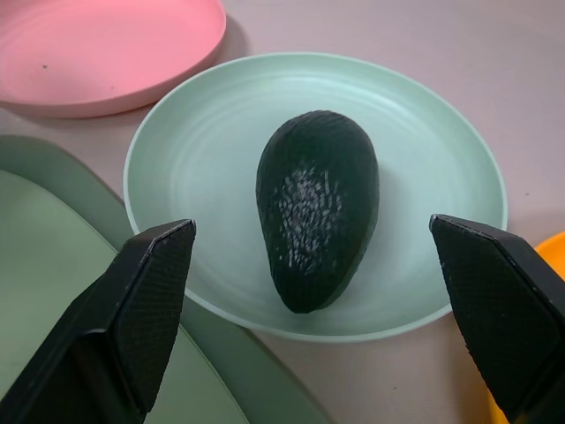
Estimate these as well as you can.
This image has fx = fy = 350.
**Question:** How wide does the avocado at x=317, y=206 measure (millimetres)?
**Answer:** It measures about 52 millimetres.

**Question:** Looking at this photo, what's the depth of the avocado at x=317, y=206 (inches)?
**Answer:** Maybe 5.5 inches.

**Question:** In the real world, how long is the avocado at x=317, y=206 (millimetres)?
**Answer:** I'd put the avocado at x=317, y=206 at 87 millimetres.

